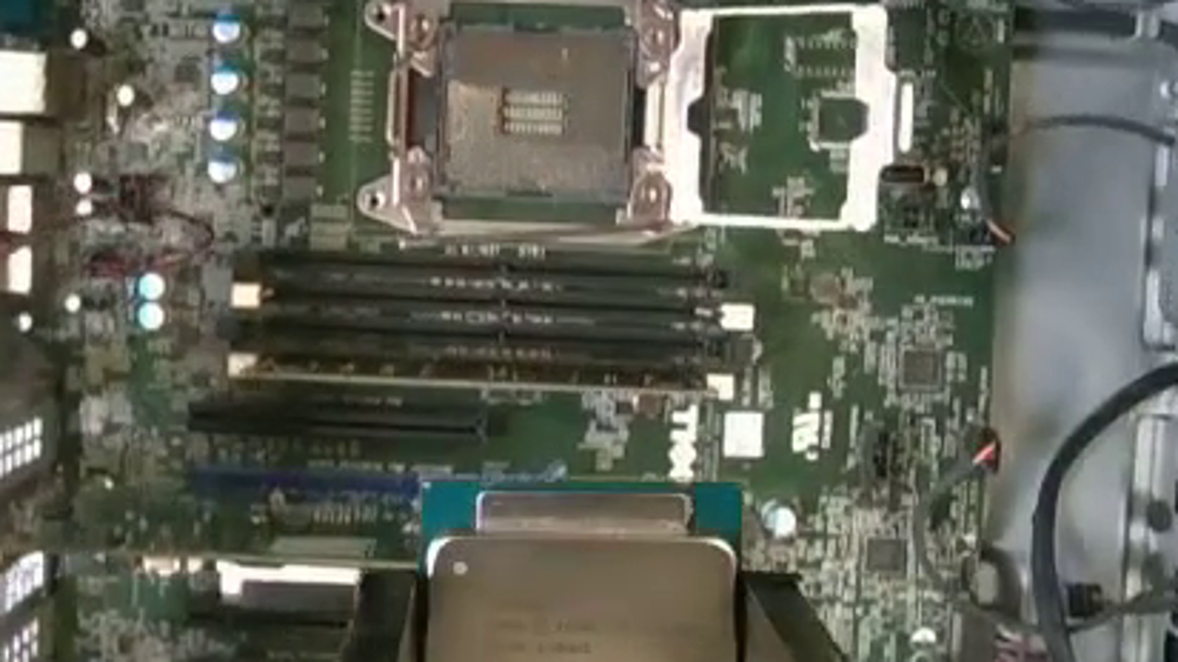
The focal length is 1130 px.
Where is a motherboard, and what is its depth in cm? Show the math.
Pixel: (537, 146)
Endpoints: (53, 237), (991, 264)
Span in pixels = sqrt((991 - 53)^2 + (264 - 237)^2) = 938 px
Actual span ≈ 28.6 cm
Depth = focal length * actual span / span in pixels = 1130 * 28.6 / 938 = 34.5 cm
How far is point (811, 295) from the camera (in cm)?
34.4
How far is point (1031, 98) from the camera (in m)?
0.35
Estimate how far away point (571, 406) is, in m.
0.35
